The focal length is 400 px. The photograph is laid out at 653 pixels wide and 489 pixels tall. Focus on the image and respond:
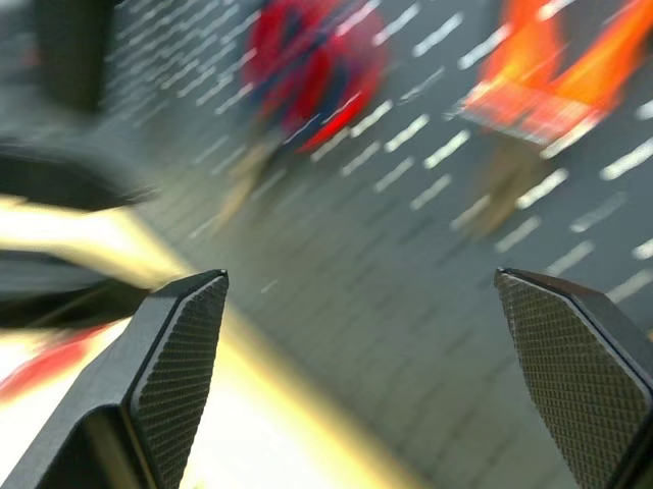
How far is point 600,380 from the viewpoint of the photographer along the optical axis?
0.216 ft

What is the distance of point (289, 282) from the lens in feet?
1.013

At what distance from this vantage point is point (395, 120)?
213mm

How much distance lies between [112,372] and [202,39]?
0.288m

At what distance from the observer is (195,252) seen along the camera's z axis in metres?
0.377

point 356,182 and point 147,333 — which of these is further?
point 356,182

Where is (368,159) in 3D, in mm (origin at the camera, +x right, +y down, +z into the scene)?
(27, -48, 230)

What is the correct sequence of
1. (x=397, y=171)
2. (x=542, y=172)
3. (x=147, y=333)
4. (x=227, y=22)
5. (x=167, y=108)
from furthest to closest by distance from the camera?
1. (x=167, y=108)
2. (x=227, y=22)
3. (x=397, y=171)
4. (x=542, y=172)
5. (x=147, y=333)

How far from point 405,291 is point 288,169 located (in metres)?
0.111

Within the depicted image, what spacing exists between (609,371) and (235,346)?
1.061 ft

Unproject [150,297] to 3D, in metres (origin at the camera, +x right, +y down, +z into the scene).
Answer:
(-0.034, 0.011, 0.080)

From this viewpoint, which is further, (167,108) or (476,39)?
(167,108)

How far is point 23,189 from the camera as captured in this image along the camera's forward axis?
0.479 ft

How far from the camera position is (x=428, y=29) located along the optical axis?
19.2 cm

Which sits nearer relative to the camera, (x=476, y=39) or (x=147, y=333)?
(x=147, y=333)

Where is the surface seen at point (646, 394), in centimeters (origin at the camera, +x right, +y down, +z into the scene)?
(4.7, 2.2, 5.7)

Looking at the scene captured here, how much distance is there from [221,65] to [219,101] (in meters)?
0.025

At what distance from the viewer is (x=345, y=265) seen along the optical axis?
267mm

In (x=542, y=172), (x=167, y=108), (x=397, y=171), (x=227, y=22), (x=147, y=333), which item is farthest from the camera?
(x=167, y=108)

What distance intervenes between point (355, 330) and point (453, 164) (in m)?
0.135

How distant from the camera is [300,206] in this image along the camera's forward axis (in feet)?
0.904

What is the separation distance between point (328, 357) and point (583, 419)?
245 millimetres

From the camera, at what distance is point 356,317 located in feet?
0.903
